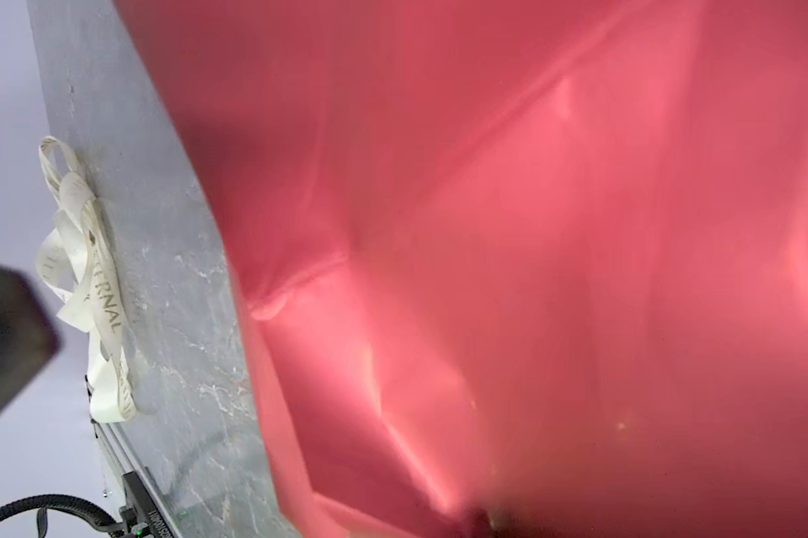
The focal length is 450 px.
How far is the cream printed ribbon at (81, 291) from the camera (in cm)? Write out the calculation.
Actual size ≈ 22.8 cm
Endpoints: (48, 137), (109, 422)
Apparent size = √((109 − 48)² + (422 − 137)²) = 291 px
Depth = focal length × actual size / apparent size = 450 × 22.8 / 291 = 35.3 cm
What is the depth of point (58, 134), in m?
0.425
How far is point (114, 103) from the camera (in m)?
0.259
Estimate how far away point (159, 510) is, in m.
0.367
